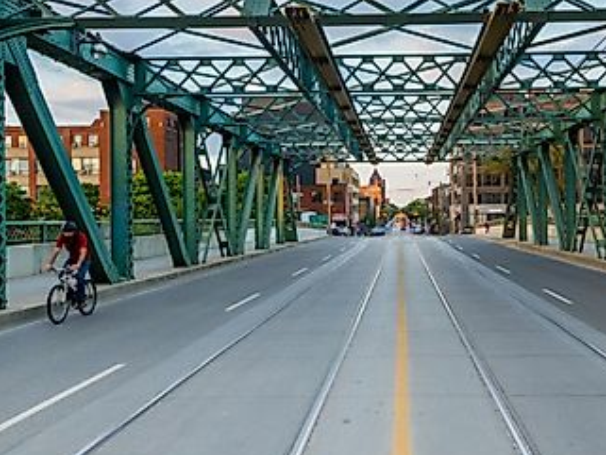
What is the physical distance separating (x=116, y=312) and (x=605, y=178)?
75.3 ft

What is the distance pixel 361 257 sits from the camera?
1878 inches

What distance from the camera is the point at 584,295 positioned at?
21.7 m

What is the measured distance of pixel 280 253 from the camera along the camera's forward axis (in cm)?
5386

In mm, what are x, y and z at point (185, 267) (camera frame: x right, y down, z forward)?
(-4088, 1381, 33437)

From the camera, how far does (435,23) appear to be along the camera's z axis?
18077 millimetres

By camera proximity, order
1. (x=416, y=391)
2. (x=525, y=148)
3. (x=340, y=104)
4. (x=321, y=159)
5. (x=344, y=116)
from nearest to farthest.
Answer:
(x=416, y=391), (x=340, y=104), (x=344, y=116), (x=525, y=148), (x=321, y=159)

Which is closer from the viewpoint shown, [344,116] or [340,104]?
[340,104]

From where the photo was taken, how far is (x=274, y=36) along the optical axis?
23365 mm

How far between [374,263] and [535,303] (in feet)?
68.9

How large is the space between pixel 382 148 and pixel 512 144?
8800 mm

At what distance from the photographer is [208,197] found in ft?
138

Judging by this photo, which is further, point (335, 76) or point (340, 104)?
point (340, 104)

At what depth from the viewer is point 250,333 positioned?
15370mm

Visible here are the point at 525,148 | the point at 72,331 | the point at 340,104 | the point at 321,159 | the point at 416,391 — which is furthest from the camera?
the point at 321,159

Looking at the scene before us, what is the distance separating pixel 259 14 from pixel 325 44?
3705 millimetres

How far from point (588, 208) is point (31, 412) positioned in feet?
112

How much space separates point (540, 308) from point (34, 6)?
40.1ft

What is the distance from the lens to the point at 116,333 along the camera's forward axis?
1580 centimetres

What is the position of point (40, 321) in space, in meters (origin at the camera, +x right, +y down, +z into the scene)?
(-4.87, 1.75, 17.95)

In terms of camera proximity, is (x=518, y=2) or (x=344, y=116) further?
(x=344, y=116)

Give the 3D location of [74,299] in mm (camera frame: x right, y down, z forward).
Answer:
(-4320, 1353, 18235)

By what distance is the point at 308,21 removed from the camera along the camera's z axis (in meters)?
18.8
